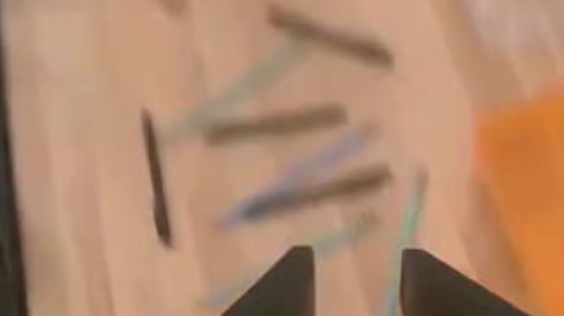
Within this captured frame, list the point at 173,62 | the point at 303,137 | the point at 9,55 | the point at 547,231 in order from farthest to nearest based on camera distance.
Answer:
1. the point at 9,55
2. the point at 173,62
3. the point at 303,137
4. the point at 547,231

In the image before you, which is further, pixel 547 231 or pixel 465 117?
pixel 465 117

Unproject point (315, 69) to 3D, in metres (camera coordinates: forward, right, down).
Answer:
(0.529, 0.033, -0.084)

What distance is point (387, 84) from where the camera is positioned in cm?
50.4

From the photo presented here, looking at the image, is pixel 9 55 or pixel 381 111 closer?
pixel 381 111

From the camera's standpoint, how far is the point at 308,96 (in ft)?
1.718

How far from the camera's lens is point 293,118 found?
522mm

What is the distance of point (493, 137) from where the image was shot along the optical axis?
46.3 centimetres

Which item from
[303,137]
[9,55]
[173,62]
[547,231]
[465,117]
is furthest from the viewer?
[9,55]

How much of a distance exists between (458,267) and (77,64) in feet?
1.461

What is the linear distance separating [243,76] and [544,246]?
0.314 metres

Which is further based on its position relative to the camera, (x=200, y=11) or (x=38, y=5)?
(x=38, y=5)

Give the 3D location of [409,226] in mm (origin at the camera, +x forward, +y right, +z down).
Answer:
(464, 109, 58)

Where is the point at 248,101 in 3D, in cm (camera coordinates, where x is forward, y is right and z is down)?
(54.0, -3.1, -5.4)

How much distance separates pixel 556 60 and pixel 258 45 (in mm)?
274

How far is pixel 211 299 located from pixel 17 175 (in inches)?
10.27

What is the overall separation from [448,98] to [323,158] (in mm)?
122

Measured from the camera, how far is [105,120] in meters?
0.583

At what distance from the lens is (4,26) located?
0.658m

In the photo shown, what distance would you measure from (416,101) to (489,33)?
0.089 metres

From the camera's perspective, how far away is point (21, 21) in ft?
2.143

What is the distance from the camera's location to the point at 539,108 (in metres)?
0.458

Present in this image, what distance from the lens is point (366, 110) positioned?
503 millimetres
